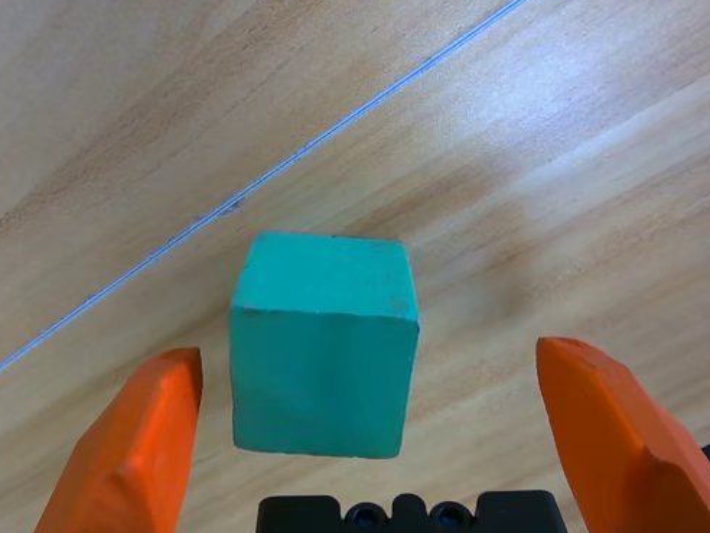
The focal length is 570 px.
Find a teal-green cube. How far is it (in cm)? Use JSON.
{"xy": [325, 312], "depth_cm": 11.7}
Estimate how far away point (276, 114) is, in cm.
13.5
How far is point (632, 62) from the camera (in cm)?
12.7
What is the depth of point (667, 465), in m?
0.090
